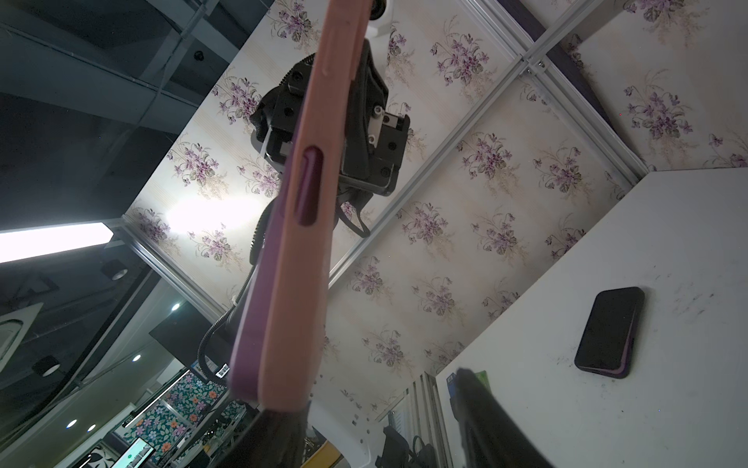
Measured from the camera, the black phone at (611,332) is 0.416 m away.
